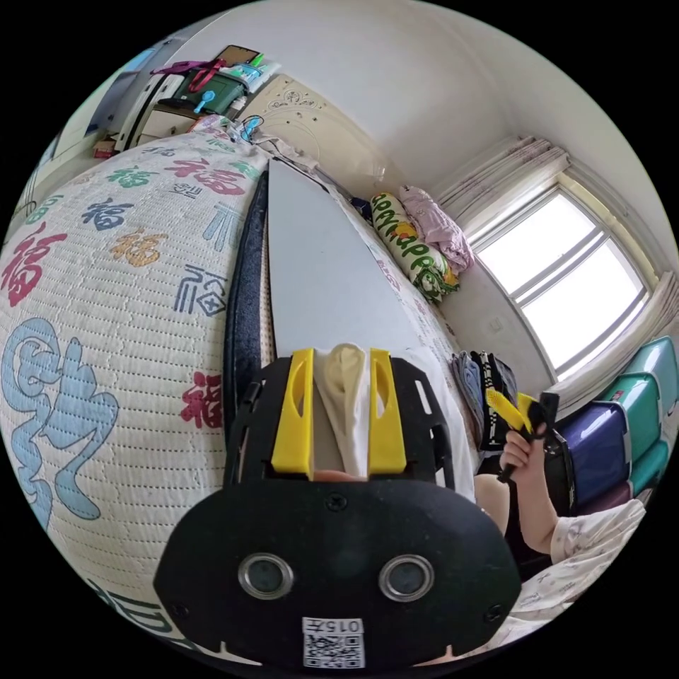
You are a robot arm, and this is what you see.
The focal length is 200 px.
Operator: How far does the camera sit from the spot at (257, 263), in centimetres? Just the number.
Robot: 28.8
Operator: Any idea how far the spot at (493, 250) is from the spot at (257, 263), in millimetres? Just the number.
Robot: 2555
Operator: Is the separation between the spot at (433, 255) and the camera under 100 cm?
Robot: No.
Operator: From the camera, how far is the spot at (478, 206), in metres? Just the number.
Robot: 1.475
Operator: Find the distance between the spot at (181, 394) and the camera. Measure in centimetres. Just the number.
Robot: 14.5
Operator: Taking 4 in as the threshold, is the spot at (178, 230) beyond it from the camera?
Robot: Yes.
